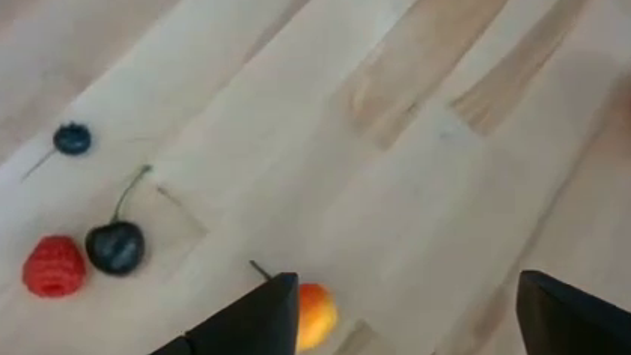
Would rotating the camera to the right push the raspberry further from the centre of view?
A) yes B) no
A)
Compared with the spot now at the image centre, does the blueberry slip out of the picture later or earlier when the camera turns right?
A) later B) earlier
B)
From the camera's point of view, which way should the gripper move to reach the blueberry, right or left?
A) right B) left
B)
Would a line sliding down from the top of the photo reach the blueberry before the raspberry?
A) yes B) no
A)
